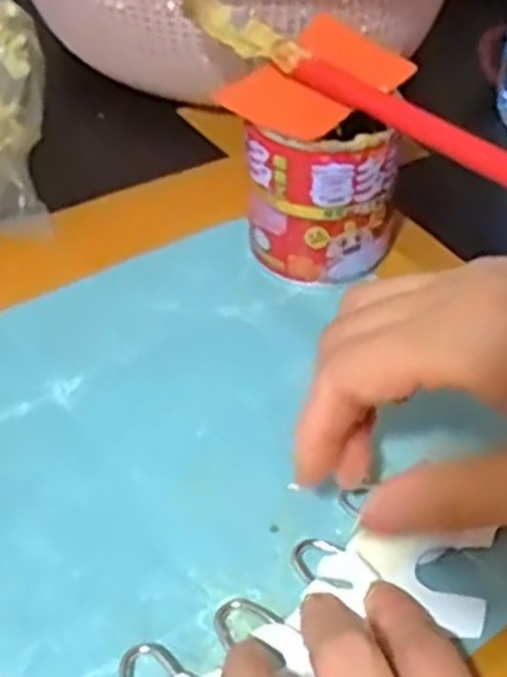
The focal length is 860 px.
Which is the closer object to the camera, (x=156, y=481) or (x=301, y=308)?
(x=156, y=481)

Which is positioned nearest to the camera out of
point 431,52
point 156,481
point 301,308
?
point 156,481

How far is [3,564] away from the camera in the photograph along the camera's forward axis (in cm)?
29.3

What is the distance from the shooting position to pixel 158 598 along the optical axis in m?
0.281

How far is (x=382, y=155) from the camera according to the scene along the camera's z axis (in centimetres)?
36.3

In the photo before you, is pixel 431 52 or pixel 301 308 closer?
pixel 301 308

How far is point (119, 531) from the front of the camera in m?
0.301

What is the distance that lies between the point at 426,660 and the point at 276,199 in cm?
20.9

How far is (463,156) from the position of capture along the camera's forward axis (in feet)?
1.066

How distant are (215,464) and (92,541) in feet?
0.169

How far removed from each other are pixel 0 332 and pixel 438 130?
0.625ft

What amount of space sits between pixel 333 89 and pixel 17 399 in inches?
6.87

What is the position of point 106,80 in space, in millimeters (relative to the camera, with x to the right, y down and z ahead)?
(-77, -135, 514)

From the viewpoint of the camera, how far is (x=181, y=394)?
1.127 feet

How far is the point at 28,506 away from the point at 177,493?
5.2cm

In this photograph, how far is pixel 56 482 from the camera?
31.6cm

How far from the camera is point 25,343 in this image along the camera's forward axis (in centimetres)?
36.6

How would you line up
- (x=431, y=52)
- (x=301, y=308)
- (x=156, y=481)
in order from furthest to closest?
(x=431, y=52), (x=301, y=308), (x=156, y=481)

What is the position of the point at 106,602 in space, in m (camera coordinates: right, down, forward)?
(-0.048, 0.087, 0.281)

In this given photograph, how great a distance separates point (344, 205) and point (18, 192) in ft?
0.514

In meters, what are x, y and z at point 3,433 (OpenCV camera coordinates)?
(-0.092, 0.037, 0.333)

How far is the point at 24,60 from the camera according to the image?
0.434m

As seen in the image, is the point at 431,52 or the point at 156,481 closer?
the point at 156,481
